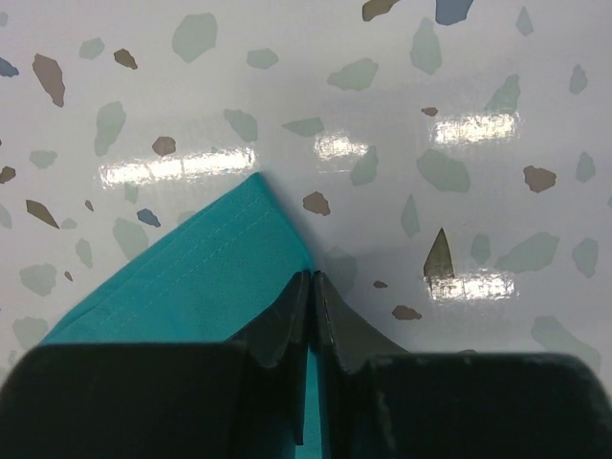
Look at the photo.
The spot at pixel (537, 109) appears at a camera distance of 12 cm.
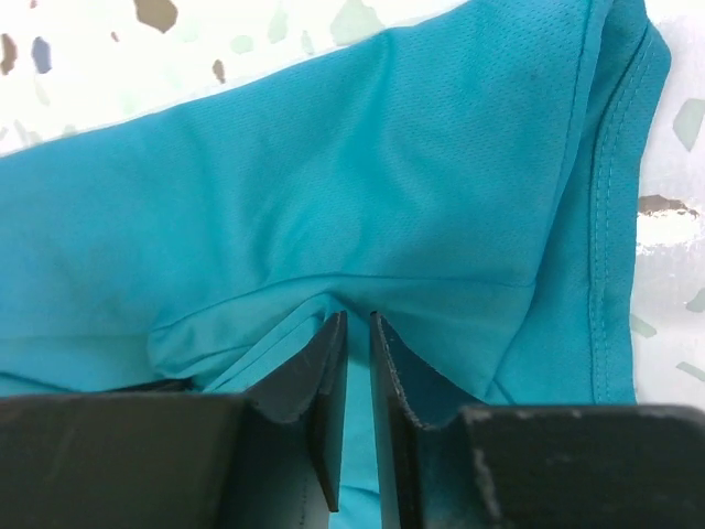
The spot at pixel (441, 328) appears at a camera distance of 17 cm.
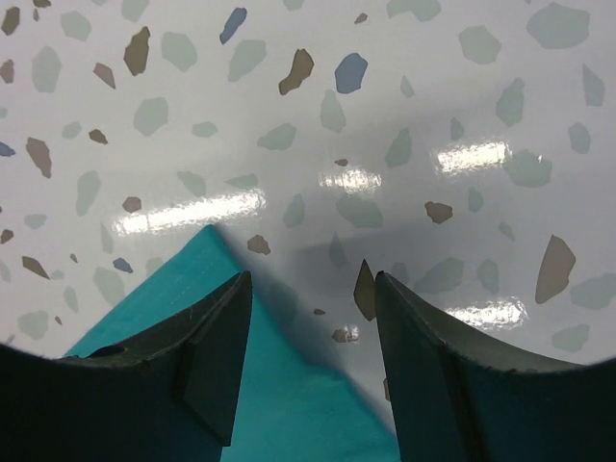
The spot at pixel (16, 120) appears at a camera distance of 18 cm.
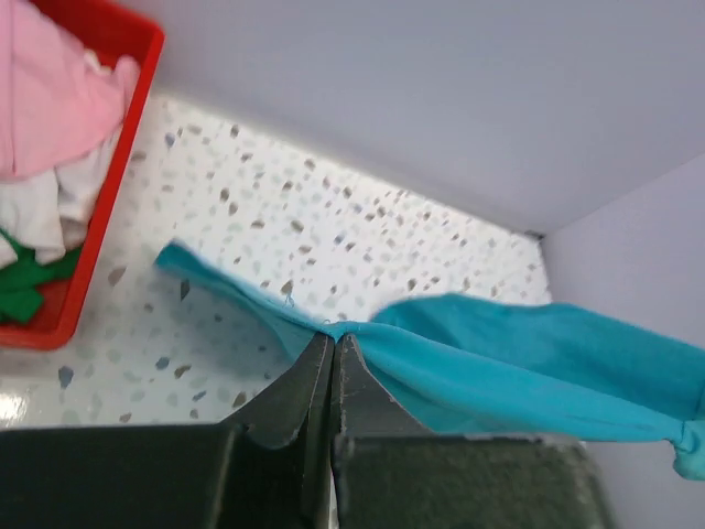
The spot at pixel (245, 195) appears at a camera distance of 61 cm.
